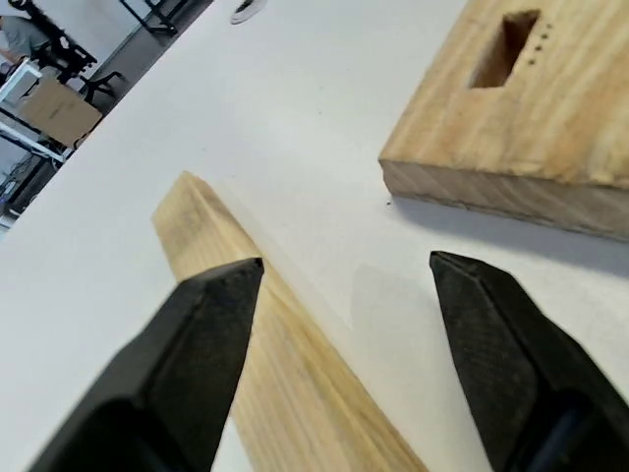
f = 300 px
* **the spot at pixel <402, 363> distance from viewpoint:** 109 millimeters.
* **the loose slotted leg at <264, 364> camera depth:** 117 millimeters.
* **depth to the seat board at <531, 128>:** 93 millimeters.
